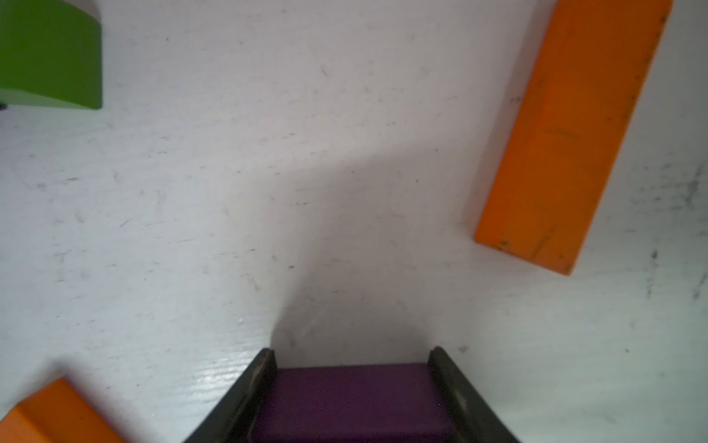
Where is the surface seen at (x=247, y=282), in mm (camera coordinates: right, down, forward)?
(-40, 22, 96)

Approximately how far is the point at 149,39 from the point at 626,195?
0.187 m

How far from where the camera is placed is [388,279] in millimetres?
97

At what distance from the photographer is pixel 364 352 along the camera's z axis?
3.90 inches

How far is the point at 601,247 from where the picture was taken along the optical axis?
9.7 centimetres

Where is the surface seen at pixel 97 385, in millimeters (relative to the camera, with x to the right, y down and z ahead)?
(-99, 60, 96)

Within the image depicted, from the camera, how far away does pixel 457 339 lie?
9.9 cm

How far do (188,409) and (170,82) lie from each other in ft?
0.383

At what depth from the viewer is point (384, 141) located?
93 millimetres

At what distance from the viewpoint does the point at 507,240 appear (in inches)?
3.29

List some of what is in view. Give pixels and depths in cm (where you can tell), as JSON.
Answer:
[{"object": "worktop", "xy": [229, 191], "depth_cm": 9.2}, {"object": "purple block", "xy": [353, 398]}]

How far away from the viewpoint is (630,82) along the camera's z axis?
81 mm

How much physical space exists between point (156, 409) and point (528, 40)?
0.195m

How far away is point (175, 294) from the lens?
95mm
